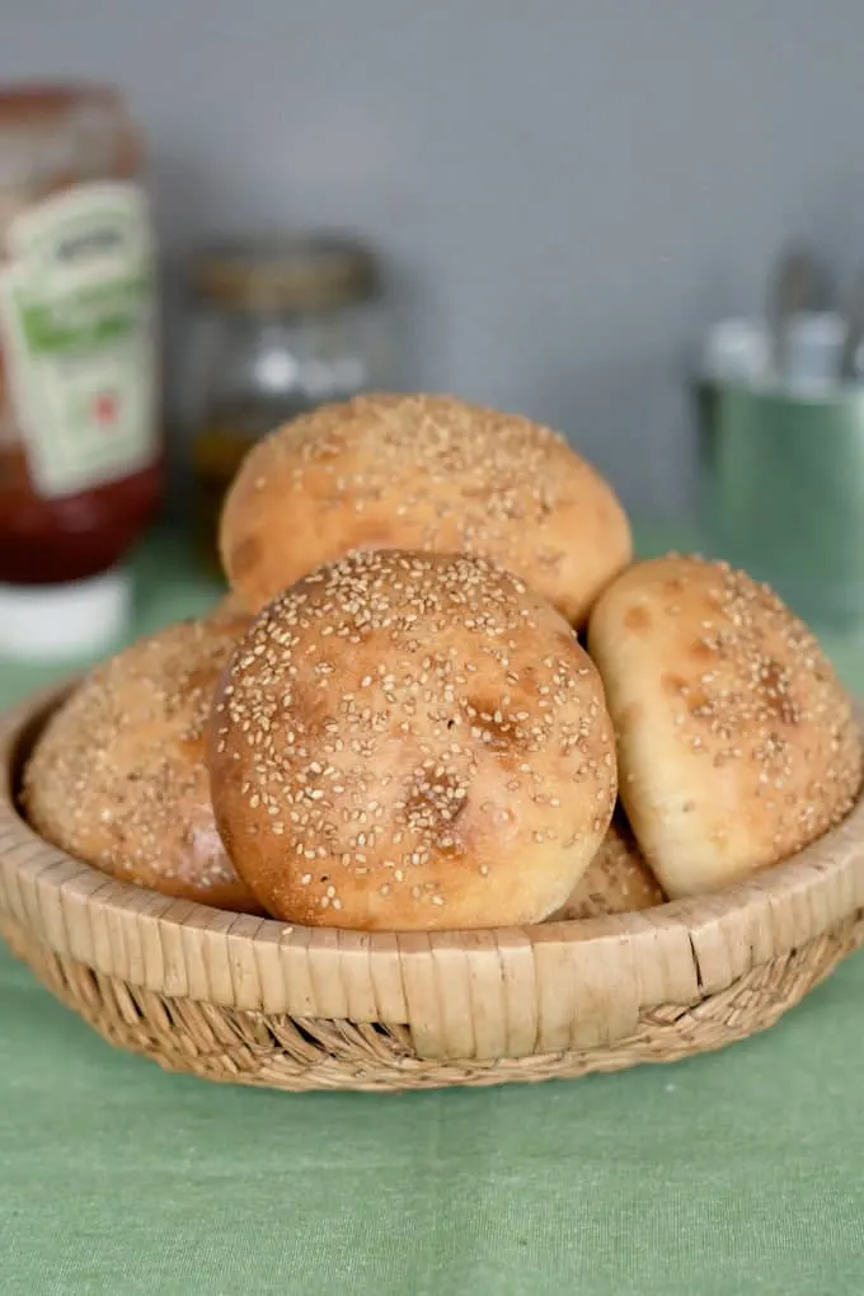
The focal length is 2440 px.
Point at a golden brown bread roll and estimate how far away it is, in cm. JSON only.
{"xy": [422, 497], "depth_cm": 62.1}
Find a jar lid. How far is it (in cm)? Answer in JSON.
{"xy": [286, 273], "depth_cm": 86.0}
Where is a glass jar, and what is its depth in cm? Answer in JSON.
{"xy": [277, 348], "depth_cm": 88.3}
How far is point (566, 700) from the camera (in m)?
0.57
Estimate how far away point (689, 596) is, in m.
0.60
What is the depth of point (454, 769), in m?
0.56
